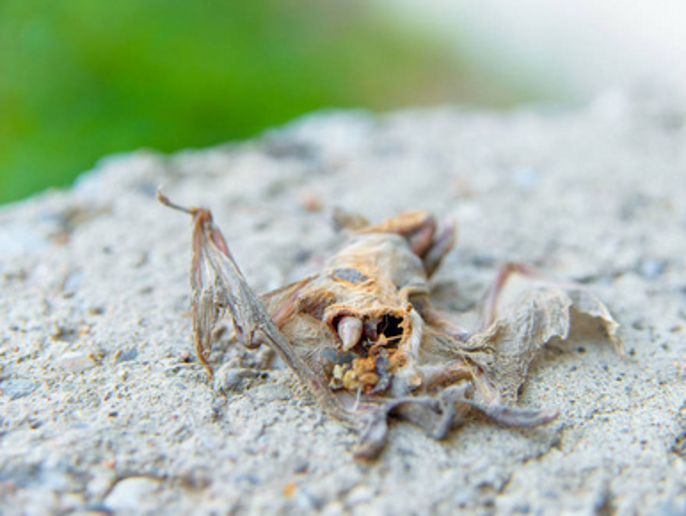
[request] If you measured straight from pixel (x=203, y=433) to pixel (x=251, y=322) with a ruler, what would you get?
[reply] 1 inch.
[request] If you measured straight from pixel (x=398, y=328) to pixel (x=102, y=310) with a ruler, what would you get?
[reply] 3 inches.
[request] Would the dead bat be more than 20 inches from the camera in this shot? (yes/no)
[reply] No.
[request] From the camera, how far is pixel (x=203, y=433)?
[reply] 8 inches.
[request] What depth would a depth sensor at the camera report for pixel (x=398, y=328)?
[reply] 9 inches.
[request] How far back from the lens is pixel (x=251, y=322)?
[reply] 9 inches.
